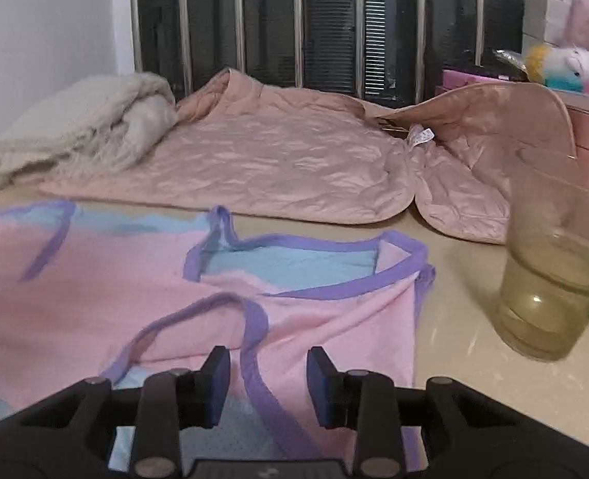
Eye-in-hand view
* **distance from camera to point 88,130:** 46.0 cm.
* **the purple-edged armhole strap @ 254,355/point 409,4 farther from lens:** Point 409,4.
* **point 85,186 distance to camera:** 42.5 cm.
* **d(the purple-edged armhole strap @ 254,355, point 85,186):** 36.0 cm.
* **more remote of point 469,184 and point 306,288:** Point 469,184.
